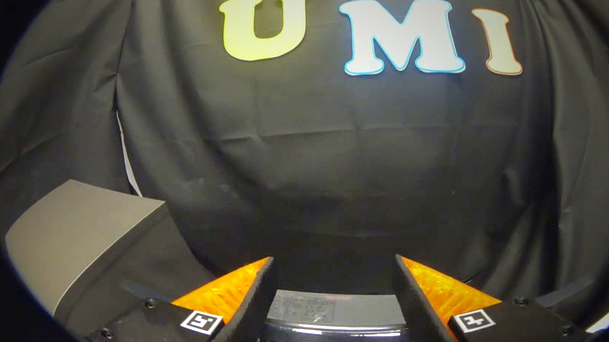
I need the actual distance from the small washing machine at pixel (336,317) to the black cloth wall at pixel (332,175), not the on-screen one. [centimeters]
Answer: roughly 51.3 centimeters
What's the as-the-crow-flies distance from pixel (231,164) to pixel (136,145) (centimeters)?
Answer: roughly 42.7 centimeters
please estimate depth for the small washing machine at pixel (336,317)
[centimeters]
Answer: roughly 27.7 centimeters
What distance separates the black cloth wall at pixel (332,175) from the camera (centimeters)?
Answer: roughly 73.6 centimeters
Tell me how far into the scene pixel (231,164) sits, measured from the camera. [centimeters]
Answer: roughly 79.5 centimeters
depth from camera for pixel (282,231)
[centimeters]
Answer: roughly 84.0 centimeters
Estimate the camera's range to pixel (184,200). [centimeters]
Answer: roughly 85.1 centimeters
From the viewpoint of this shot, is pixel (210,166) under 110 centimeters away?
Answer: yes
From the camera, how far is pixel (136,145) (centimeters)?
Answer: roughly 77.1 centimeters
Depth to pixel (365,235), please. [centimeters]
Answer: roughly 78.0 centimeters
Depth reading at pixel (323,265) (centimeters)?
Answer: roughly 85.4 centimeters
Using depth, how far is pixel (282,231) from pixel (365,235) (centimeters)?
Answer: roughly 29.4 centimeters
